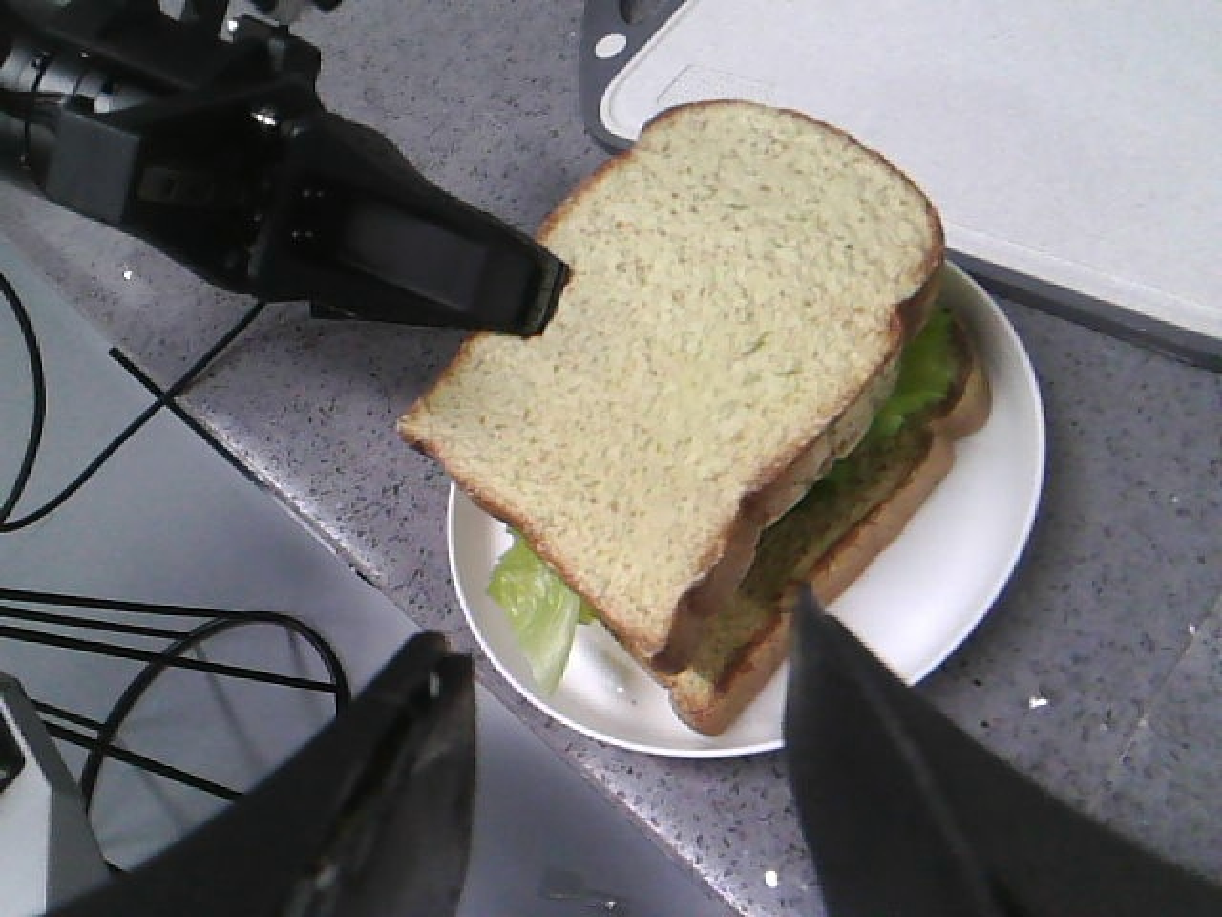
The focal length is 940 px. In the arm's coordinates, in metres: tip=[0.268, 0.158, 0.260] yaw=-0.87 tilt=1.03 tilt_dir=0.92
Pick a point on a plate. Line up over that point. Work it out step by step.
Plate: at (927, 591)
Going straight down, the gripper lands at: (845, 905)
Error right in the image ≈ 0.035 m
Error up in the image ≈ 0.073 m
Image right, in the arm's axes = (cos(yaw), sin(yaw)) = (cos(-0.87), sin(-0.87)) = (0.645, -0.764)
Image up, in the arm's axes = (-sin(yaw), cos(yaw)) = (0.764, 0.645)
Move = error right × image right + error up × image up = 0.035 × (0.645, -0.764) + 0.073 × (0.764, 0.645) = (0.078, 0.020) m
Goal = tip + move = (0.268, 0.158) + (0.078, 0.020) = (0.346, 0.178) m
Length of the move = √(0.078² + 0.020²) = 0.081 m
Lined up before the move (within 0.02 m)? 0.081 ≥ 0.02, so no
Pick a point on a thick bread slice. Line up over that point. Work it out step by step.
Thick bread slice: at (753, 256)
Going straight down, the gripper lands at: (845, 905)
Error right in the image ≈ 0.012 m (measured in the arm's xy plane; from this camera angle, the point appears left of the landing spot)
Error up in the image ≈ 0.148 m
Image right, in the arm's axes = (cos(yaw), sin(yaw)) = (cos(-0.87), sin(-0.87)) = (0.645, -0.764)
Image up, in the arm's axes = (-sin(yaw), cos(yaw)) = (0.764, 0.645)
Move = error right × image right + error up × image up = 0.012 × (0.645, -0.764) + 0.148 × (0.764, 0.645) = (0.121, 0.086) m
Goal = tip + move = (0.268, 0.158) + (0.121, 0.086) = (0.389, 0.244) m
Length of the move = √(0.121² + 0.086²) = 0.148 m
Lined up before the move (within 0.02 m)? 0.148 ≥ 0.02, so no
